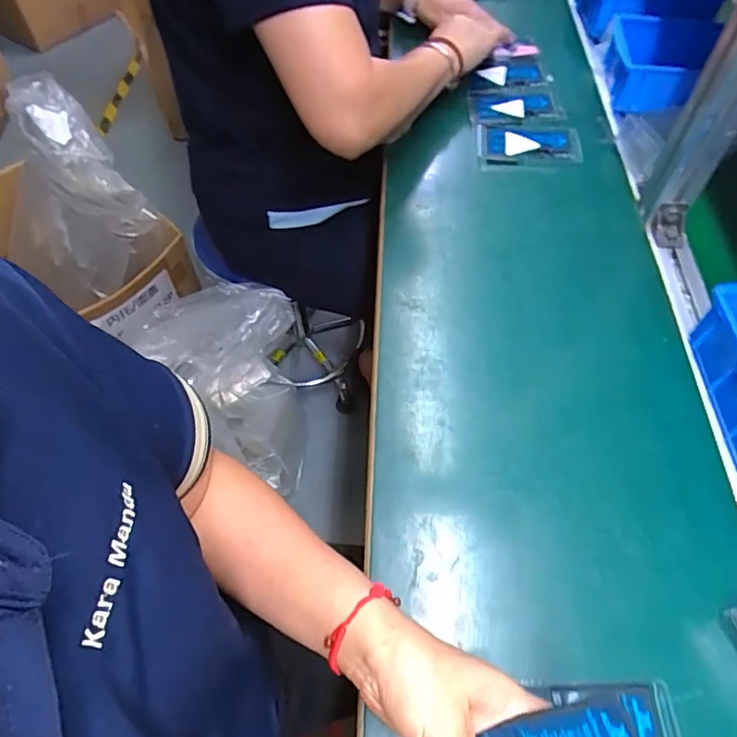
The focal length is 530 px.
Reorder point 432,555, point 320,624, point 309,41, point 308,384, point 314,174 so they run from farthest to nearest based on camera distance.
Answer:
point 308,384, point 314,174, point 309,41, point 432,555, point 320,624

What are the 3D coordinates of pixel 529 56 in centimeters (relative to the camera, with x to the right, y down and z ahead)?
(22.5, -43.5, 74.4)

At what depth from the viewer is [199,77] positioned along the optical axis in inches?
26.37

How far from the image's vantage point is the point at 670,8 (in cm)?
68.0

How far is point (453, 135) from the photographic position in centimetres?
69.3

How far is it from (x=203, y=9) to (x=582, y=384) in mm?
564

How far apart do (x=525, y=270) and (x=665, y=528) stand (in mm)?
286

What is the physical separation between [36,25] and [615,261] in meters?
2.493

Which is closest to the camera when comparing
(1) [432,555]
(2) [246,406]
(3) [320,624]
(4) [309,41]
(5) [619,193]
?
(3) [320,624]

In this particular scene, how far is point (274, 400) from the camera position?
3.389 feet

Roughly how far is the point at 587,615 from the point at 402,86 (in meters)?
0.528

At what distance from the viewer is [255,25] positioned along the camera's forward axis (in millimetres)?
548

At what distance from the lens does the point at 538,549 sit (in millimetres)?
419

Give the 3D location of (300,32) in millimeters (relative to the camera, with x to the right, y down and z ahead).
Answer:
(-65, -321, 510)

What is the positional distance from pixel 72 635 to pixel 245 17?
0.578 metres

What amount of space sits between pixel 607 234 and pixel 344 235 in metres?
0.355

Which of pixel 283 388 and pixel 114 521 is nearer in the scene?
pixel 114 521

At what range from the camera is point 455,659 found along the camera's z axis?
0.304 metres

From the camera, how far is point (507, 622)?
1.278ft

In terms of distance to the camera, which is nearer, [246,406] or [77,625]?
[77,625]

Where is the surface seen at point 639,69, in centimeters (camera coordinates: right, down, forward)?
(32.1, -35.4, 63.1)

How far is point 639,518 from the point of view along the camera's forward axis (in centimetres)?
42.5

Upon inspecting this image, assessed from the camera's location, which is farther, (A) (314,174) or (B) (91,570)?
(A) (314,174)
